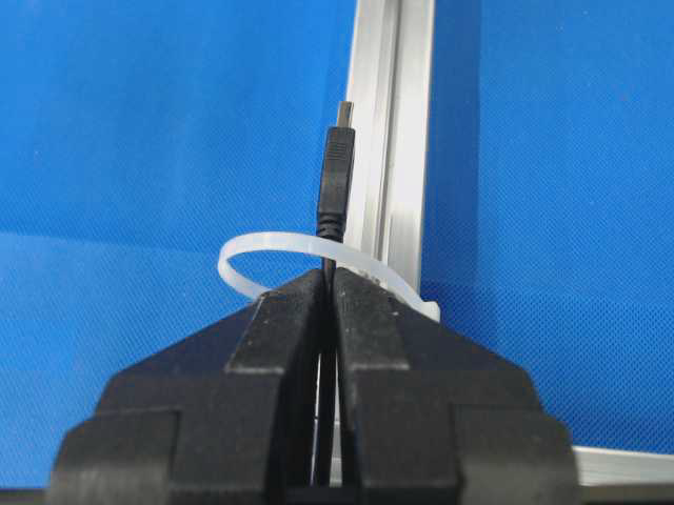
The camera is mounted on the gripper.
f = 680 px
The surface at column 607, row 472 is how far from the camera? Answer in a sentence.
The camera sees the surface at column 607, row 472 at a depth of 187 mm.
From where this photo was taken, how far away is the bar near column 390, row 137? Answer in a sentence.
The bar near column 390, row 137 lies at roughly 235 mm from the camera.
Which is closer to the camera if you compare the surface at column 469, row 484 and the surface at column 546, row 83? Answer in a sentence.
From the camera's viewpoint, the closer of the surface at column 469, row 484 and the surface at column 546, row 83 is the surface at column 469, row 484.
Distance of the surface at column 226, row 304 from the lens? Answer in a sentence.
The surface at column 226, row 304 is at a depth of 237 mm.
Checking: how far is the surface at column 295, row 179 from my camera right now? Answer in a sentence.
Looking through the camera, the surface at column 295, row 179 is about 258 mm away.
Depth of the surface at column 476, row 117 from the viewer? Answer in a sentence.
The camera is separated from the surface at column 476, row 117 by 269 mm.
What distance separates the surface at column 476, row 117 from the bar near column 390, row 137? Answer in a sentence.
Going straight from the surface at column 476, row 117 to the bar near column 390, row 137 covers 53 mm.
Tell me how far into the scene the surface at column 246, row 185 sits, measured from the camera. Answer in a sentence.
The surface at column 246, row 185 lies at roughly 257 mm from the camera.
